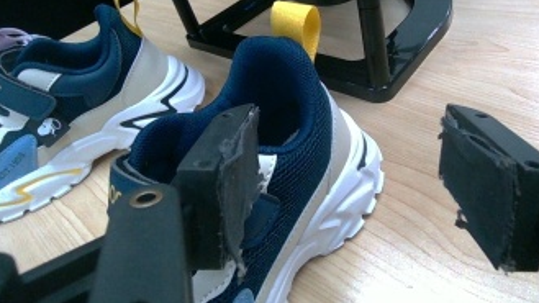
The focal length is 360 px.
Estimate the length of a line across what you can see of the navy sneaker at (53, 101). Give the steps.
True span ≈ 10.3 cm
Edge pixels: (17, 46), (92, 159)
Span in the image = √((92 - 17)² + (159 - 46)²) = 136 px
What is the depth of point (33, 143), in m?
0.249
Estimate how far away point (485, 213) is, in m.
0.081
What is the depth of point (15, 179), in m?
0.252
